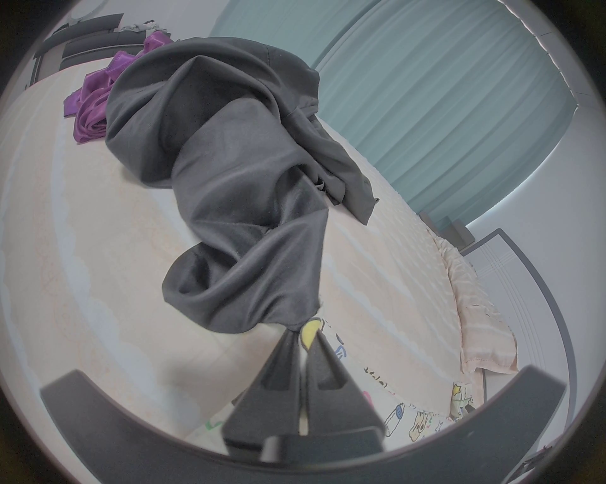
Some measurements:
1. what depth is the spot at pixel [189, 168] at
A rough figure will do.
about 9cm
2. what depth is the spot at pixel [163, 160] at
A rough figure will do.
about 10cm
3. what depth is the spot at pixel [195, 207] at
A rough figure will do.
about 8cm
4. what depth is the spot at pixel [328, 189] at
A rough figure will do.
about 20cm
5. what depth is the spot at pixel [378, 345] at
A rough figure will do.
about 14cm
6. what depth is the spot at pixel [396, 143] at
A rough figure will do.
about 98cm
